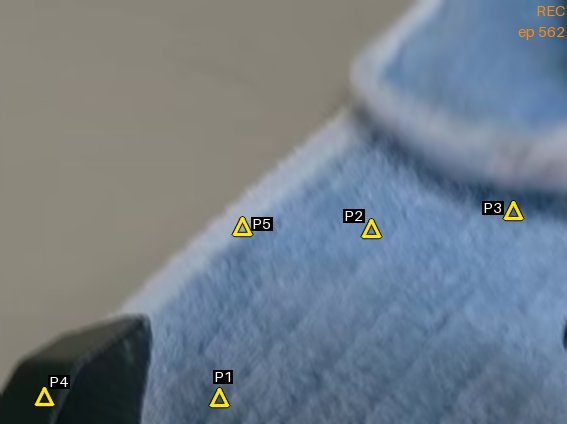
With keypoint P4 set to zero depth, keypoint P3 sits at ten centimetres.
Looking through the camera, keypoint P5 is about sixteen centimetres away.
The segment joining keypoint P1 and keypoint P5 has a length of five centimetres.
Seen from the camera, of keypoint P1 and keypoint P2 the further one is keypoint P2.
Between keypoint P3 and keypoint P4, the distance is twelve centimetres.
